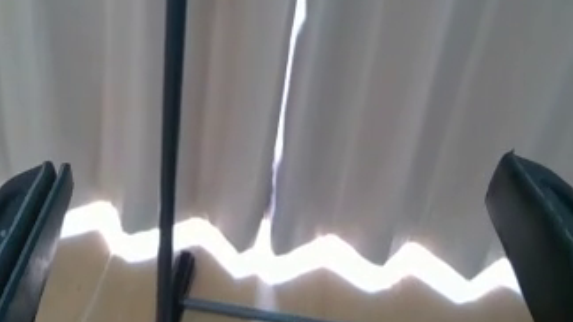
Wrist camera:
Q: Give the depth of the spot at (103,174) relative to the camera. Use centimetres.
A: 107.6 centimetres
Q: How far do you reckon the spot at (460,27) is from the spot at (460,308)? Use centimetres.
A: 51.0 centimetres
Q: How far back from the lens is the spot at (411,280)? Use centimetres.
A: 110.2 centimetres
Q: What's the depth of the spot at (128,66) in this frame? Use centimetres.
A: 94.0 centimetres
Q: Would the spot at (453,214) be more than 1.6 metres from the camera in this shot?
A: No
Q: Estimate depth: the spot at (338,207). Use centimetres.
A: 105.9 centimetres
